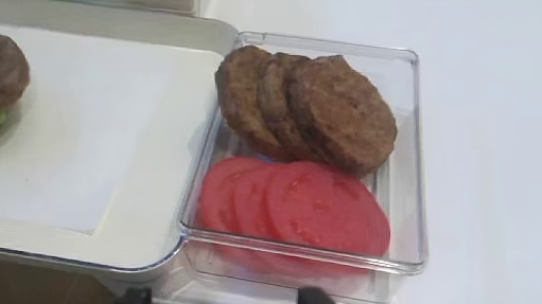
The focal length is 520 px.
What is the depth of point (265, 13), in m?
0.495
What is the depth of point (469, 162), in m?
0.380
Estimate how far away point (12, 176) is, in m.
0.357
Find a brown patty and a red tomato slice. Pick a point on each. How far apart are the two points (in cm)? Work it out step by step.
Brown patty: pixel (341, 112), depth: about 34.3 cm
Red tomato slice: pixel (321, 208), depth: about 31.8 cm
Gap in the image plane: about 6.6 cm
Depth gap = 34.3 - 31.8 = 2.5 cm
Distance = sqrt(gap in the image plane^2 + depth gap^2) = sqrt(6.6^2 + 2.5^2) = 7.1 cm
